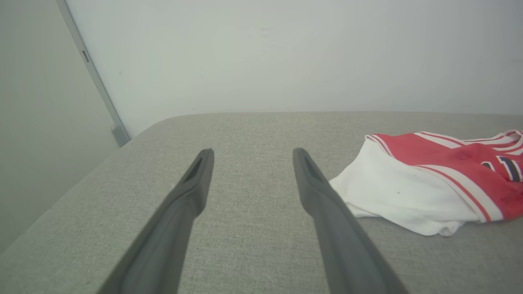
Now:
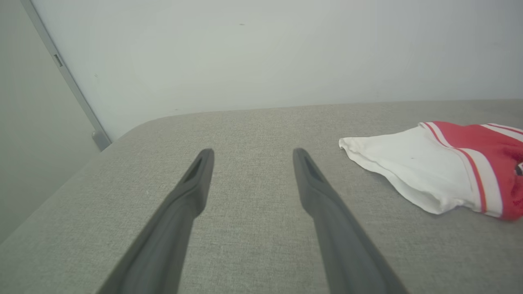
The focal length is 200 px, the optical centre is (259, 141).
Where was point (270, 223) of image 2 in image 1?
[290, 221]
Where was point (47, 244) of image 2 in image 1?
[76, 228]
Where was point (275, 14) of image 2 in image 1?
[296, 22]
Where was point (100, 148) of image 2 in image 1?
[120, 143]
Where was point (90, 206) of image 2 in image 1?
[117, 195]
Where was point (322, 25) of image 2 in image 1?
[342, 34]
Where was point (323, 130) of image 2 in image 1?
[340, 136]
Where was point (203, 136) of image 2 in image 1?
[223, 136]
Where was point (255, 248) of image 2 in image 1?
[276, 243]
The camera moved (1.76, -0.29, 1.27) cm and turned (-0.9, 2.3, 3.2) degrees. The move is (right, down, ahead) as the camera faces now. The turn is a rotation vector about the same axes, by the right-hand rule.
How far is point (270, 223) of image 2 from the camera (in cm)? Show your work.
Same point in image 1: (290, 221)
Lens distortion: small
Without the rotation = (290, 221) rotated by (0.9, -2.3, -3.2) degrees = (286, 215)
Disparity in x = 286 − 270 = 16 px
Pixels from centre = 286 − 259 = 27 px
Depth = (focal length × move right − pixels from centre × move ahead) ÷ disparity = (200 × 1.76 − 27 × 1.27) ÷ 16 = (352 − 34.29) ÷ 16 = 317.71 ÷ 16 = 19.9 cm
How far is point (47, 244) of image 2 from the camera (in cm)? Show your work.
Same point in image 1: (76, 228)
Lens distortion: too large to triangulate
Estimated depth ≈ 21.4 cm
